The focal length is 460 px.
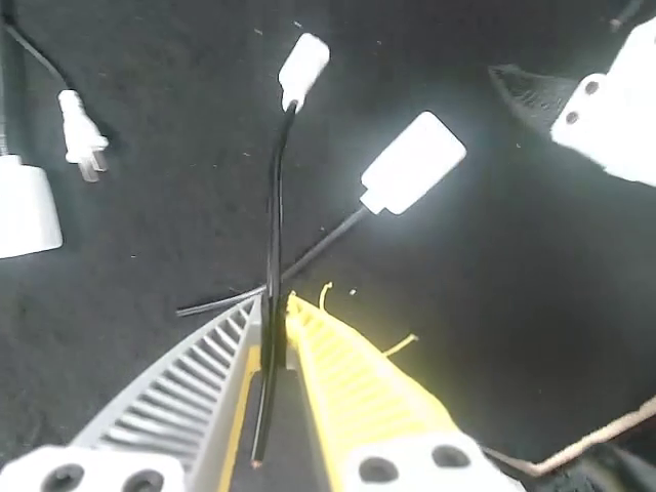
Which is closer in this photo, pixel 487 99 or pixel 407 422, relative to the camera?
pixel 407 422

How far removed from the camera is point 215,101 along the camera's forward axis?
0.901 feet

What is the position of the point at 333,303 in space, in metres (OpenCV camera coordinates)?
(0.011, 0.038, 0.273)

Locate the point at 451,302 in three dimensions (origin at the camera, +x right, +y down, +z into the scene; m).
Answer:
(0.077, 0.036, 0.265)

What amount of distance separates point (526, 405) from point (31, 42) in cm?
36.4

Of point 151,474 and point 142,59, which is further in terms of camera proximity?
point 142,59

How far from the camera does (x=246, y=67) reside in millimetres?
271

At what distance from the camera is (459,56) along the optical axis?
256 millimetres

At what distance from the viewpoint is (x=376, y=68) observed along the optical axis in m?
0.262

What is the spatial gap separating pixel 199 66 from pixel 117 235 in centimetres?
11.3

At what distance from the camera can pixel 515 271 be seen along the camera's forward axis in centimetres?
25.9

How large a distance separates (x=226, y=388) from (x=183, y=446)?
0.016m

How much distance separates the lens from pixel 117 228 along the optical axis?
0.285m

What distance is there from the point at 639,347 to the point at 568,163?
0.352 feet

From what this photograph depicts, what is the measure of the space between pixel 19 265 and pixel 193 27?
0.182 metres

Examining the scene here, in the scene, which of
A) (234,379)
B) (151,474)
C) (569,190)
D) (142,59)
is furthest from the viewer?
(142,59)

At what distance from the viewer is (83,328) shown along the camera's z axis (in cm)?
29.2

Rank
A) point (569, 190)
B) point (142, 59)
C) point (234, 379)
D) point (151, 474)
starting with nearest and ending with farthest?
point (151, 474) → point (234, 379) → point (569, 190) → point (142, 59)

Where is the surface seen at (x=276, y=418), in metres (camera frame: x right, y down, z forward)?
(-0.024, 0.108, 0.282)

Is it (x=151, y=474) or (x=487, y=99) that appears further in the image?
(x=487, y=99)

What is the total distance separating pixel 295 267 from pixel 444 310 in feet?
0.291

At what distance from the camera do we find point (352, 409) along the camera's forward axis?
9.0cm

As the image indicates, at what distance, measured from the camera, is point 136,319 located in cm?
28.7
